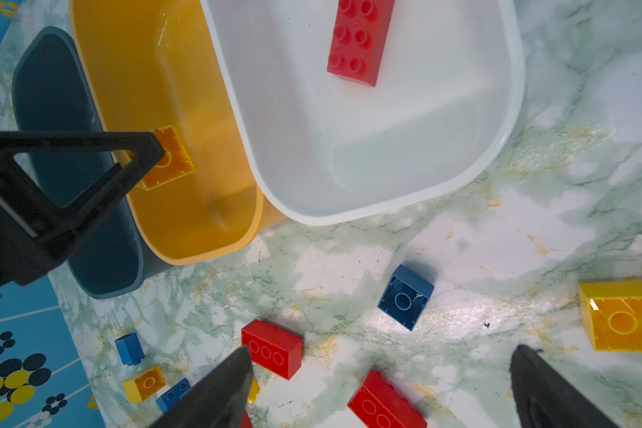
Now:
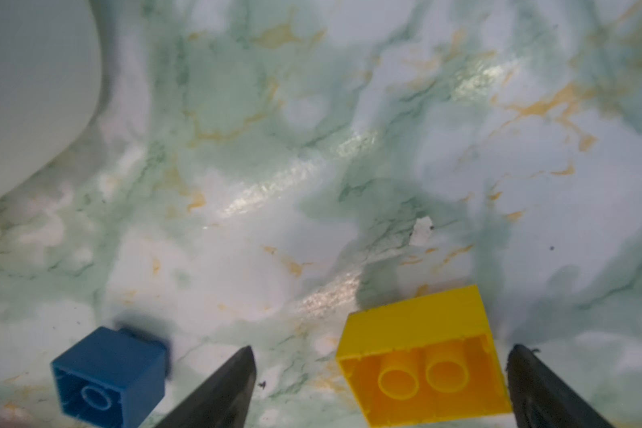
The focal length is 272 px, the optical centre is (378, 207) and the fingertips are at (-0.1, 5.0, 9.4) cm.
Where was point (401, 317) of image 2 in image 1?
[625, 286]
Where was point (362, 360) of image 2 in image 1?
[604, 302]
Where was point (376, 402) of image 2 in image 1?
[603, 333]
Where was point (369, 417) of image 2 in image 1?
[596, 341]
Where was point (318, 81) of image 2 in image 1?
[596, 155]
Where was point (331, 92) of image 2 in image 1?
[602, 161]
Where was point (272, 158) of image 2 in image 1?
[553, 188]
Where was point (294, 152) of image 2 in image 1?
[568, 187]
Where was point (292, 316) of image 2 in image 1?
[529, 281]
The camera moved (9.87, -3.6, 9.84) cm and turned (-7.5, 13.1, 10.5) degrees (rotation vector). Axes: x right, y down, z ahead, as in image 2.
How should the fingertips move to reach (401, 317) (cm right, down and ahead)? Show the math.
Same point in image 1: (625, 286)
Lens distortion: small
Without the rotation = (625, 286) rotated by (7.5, -13.1, -10.5) degrees = (532, 207)
Parallax in x = 532 - 401 = 131 px
Pixels from centre = 532 - 378 = 154 px
Depth = (focal length * move right - pixels from centre * move ahead) / parallax = (272 * 9.87 - 154 * 9.84) / 131 = (2684.64 - 1515.36) / 131 = 1169.28 / 131 = 8.9 cm
Right of the camera: about 0.7 cm
Down from the camera: about 3.4 cm
From the fingertips = (right, down, depth) - fingertips = (0.7, 3.4, 8.9) - (-0.1, 5.0, 9.4) = (0.8, -1.6, -0.5) cm
Between the fingers? maybe
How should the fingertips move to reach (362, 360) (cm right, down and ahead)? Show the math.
Same point in image 1: (604, 302)
Lens distortion: small
Without the rotation = (604, 302) rotated by (7.5, -13.1, -10.5) degrees = (518, 223)
Parallax in x = 518 - 362 = 156 px
Pixels from centre = 518 - 378 = 140 px
Depth = (focal length * move right - pixels from centre * move ahead) / parallax = (272 * 9.87 - 140 * 9.84) / 156 = (2684.64 - 1377.6) / 156 = 1307.04 / 156 = 8.4 cm
Right of the camera: about -0.5 cm
Down from the camera: about 4.4 cm
From the fingertips = (right, down, depth) - fingertips = (-0.5, 4.4, 8.4) - (-0.1, 5.0, 9.4) = (-0.4, -0.6, -1.0) cm
Between the fingers? maybe
